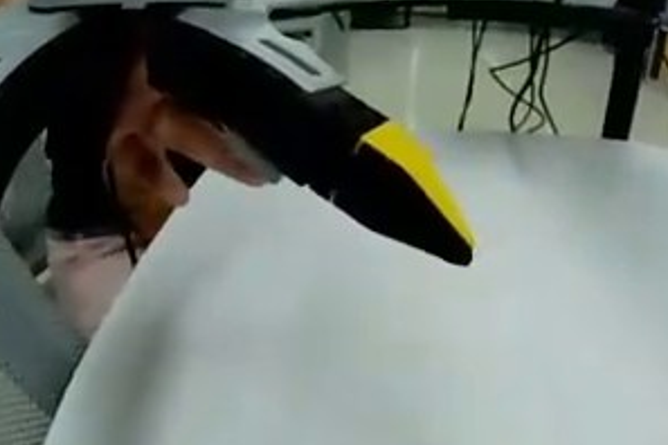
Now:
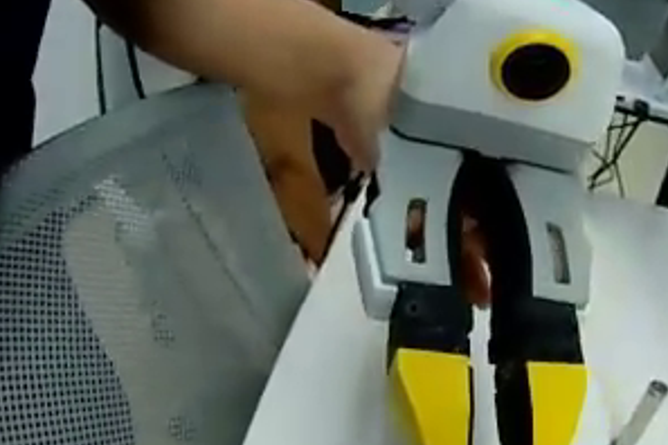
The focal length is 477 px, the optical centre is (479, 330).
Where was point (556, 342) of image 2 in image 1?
moved
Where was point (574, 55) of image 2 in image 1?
moved
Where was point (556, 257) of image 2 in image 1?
moved
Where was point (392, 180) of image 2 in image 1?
moved
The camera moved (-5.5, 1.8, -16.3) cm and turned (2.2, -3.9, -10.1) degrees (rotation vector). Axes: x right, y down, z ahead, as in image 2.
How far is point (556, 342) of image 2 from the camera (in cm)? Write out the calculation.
Match in image 1: it moved, so can't triangulate
Depth ≈ 14.9 cm
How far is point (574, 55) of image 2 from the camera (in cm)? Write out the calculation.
Match in image 1: it moved, so can't triangulate
Depth ≈ 13.0 cm
